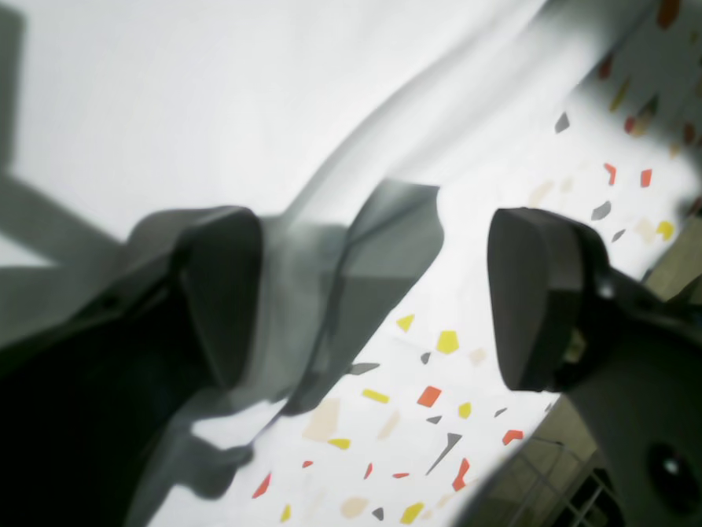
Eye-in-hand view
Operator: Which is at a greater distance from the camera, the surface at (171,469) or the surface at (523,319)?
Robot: The surface at (171,469)
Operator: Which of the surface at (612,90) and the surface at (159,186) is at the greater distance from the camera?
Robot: The surface at (612,90)
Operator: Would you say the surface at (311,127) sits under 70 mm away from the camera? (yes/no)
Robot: No
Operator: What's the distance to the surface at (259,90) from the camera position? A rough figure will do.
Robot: 104 mm
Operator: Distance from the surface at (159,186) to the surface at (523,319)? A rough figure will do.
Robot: 88 mm
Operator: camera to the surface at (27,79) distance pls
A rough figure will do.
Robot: 91 mm
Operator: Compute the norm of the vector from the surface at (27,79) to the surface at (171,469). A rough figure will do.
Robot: 109 mm
